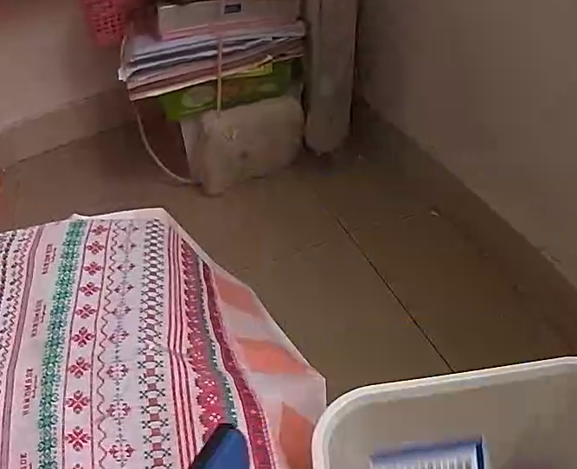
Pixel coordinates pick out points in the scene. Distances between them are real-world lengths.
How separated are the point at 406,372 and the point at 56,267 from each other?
17.14 inches

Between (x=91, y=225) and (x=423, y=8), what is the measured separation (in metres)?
0.59

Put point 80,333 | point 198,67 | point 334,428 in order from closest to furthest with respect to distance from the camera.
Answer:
point 334,428 < point 80,333 < point 198,67

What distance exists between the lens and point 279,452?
31.6cm

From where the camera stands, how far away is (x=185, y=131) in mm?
943

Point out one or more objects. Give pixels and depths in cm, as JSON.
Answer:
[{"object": "patterned tablecloth", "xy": [21, 413], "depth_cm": 34.3}, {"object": "white bin", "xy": [344, 413], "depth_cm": 32.3}]

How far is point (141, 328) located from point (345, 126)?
68.7cm

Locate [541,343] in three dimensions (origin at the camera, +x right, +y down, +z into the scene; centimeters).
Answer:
(33.6, 14.4, 64.4)

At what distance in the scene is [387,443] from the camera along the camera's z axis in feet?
1.12

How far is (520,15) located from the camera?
0.59m

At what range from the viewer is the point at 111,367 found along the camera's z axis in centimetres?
36.0

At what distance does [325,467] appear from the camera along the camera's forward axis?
0.29 m

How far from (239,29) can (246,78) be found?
3.38 inches

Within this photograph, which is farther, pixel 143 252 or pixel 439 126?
pixel 439 126

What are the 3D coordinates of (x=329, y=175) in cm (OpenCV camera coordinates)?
(7.4, -11.0, 98.8)

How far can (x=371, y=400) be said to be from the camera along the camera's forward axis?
32.7 cm

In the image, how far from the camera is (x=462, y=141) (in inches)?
30.71

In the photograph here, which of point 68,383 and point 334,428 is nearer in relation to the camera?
point 334,428
